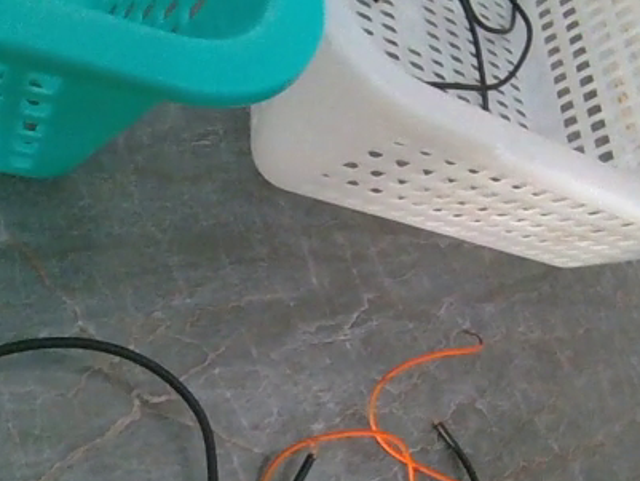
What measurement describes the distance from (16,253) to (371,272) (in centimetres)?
14.0

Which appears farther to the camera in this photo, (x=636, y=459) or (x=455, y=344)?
(x=636, y=459)

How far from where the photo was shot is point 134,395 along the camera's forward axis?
196 millimetres

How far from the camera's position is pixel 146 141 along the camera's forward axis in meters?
0.24

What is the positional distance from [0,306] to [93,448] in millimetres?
51

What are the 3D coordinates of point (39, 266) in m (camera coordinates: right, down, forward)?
(-0.089, 0.008, 0.197)

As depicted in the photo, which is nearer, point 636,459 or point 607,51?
point 636,459

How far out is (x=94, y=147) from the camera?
18.0 cm

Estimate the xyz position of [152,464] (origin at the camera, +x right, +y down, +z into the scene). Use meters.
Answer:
(-0.052, 0.070, 0.189)

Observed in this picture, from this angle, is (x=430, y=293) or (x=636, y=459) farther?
(x=636, y=459)

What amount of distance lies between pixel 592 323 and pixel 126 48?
30.6cm

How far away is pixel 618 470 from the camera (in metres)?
0.31

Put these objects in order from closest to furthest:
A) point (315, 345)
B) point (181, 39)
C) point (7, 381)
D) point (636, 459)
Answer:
1. point (181, 39)
2. point (7, 381)
3. point (315, 345)
4. point (636, 459)

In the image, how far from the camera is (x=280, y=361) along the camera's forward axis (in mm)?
229

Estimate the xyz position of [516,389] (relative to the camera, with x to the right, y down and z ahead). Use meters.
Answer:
(0.092, 0.070, 0.290)

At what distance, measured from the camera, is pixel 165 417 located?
0.20 meters

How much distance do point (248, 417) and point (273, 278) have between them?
0.06m

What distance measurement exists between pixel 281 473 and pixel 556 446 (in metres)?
0.15

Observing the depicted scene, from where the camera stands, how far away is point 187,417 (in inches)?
7.93

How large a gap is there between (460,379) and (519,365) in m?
0.04

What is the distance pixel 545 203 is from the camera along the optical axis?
0.23 meters

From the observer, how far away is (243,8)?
0.14 m

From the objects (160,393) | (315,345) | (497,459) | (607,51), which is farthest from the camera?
(607,51)
